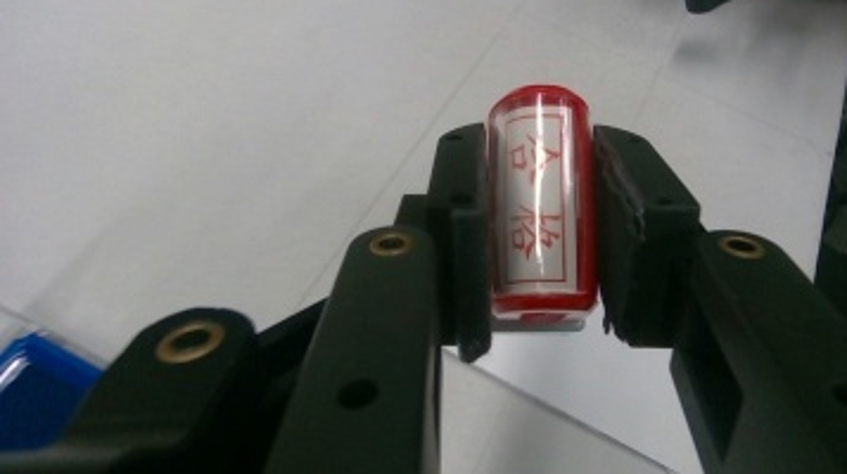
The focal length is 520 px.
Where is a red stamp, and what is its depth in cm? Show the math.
Location: (542, 205)
Edges: (536, 86), (545, 325)
Apparent span = sqrt((545 - 536)^2 + (325 - 86)^2) = 239 px
True span: about 4.9 cm
Depth = focal length * true span / apparent span = 520 * 4.9 / 239 = 10.7 cm
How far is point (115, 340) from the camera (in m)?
0.193
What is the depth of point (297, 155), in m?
0.242
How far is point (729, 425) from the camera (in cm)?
7.1
